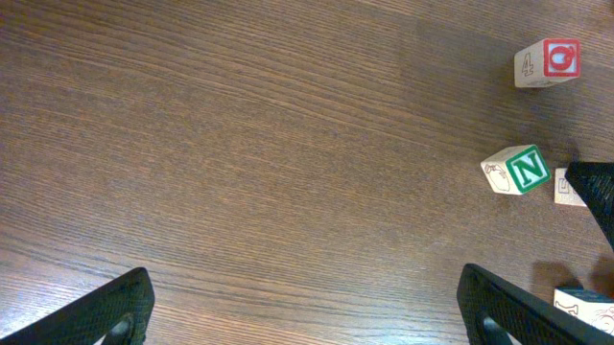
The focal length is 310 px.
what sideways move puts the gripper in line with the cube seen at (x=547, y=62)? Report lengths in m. Right 0.186 metres.
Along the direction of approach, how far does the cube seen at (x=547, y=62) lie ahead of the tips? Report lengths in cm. 18.2 centimetres.
